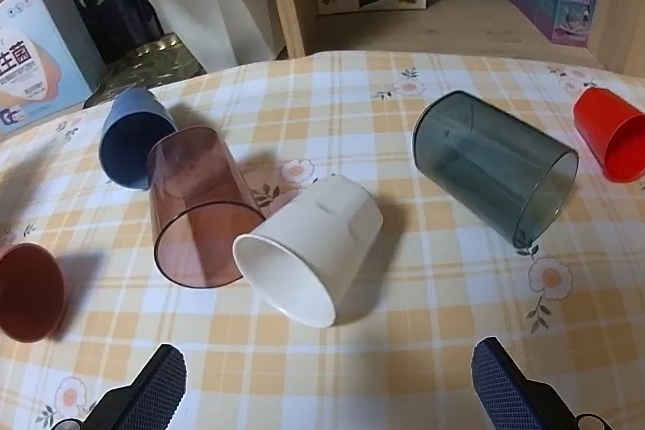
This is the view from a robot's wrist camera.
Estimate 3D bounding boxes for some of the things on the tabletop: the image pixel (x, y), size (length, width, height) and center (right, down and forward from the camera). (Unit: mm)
- white cup: [303, 260], [66, 63, 62], [-5, 16, 208] mm
- transparent dark green cup: [517, 178], [94, 57, 68], [102, -29, 221] mm

